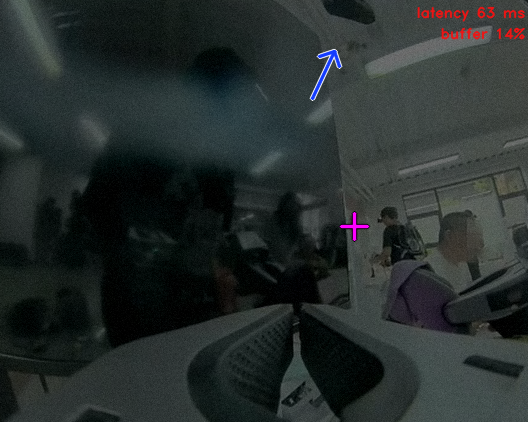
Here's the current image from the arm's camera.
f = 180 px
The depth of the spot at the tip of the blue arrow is 1.44 meters.
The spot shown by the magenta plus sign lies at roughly 1.68 meters from the camera.
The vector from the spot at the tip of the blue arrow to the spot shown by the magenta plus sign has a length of 1.83 meters.
